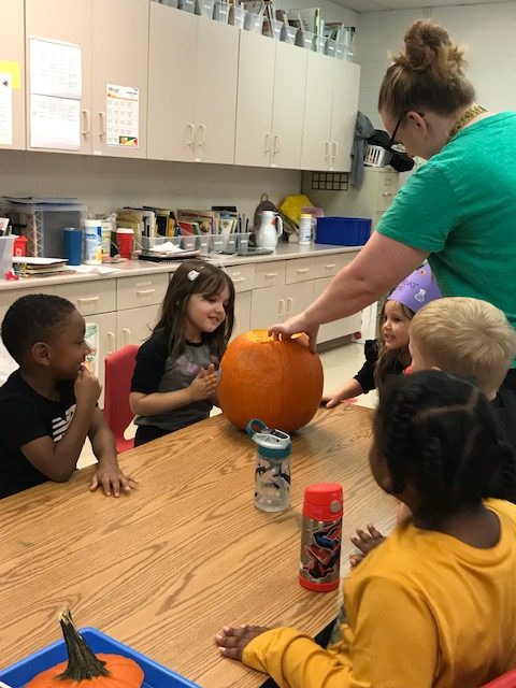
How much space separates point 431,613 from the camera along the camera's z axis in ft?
2.90

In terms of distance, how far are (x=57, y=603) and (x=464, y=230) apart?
1.20 metres

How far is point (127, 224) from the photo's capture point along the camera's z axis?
14.9 feet

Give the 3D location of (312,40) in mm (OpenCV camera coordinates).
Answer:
(415, -2321, 5598)

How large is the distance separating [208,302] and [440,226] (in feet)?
2.77

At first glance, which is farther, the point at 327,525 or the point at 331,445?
the point at 331,445

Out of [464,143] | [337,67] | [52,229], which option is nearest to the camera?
[464,143]

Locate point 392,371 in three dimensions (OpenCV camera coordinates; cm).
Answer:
(41, 8, 222)

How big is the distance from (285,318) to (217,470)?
12.0 feet

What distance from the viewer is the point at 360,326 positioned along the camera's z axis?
638 cm

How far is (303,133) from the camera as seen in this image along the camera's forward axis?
18.5 feet

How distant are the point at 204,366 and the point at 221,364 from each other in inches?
11.8

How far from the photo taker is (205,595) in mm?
1214

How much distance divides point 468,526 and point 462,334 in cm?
61

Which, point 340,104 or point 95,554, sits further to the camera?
point 340,104

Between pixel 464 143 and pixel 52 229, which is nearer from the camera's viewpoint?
pixel 464 143

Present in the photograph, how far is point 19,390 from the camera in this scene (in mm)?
1733

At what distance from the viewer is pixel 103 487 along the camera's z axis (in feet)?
5.16

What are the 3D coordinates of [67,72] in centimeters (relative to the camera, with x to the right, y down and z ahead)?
(-98, -139, 375)

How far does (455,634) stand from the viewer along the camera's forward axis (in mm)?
889

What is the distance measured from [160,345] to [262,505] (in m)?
0.86

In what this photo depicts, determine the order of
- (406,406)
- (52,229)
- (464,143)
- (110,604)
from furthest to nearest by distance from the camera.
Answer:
(52,229) → (464,143) → (110,604) → (406,406)

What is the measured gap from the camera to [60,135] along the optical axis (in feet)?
12.5
